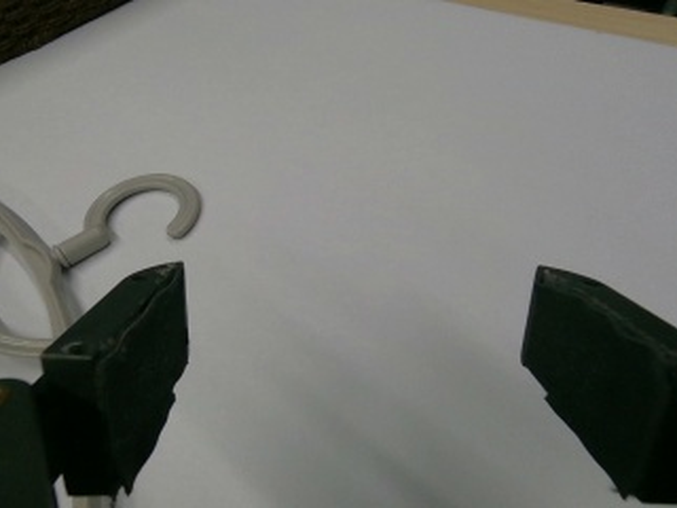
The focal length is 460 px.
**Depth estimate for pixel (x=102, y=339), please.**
roughly 65 mm

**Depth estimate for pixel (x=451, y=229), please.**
roughly 243 mm

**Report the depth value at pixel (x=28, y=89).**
roughly 359 mm

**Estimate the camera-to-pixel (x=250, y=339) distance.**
roughly 208 mm

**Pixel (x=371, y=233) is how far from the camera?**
roughly 244 mm

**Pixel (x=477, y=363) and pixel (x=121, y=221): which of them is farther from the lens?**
pixel (x=121, y=221)

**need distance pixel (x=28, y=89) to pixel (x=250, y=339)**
roughly 314 mm

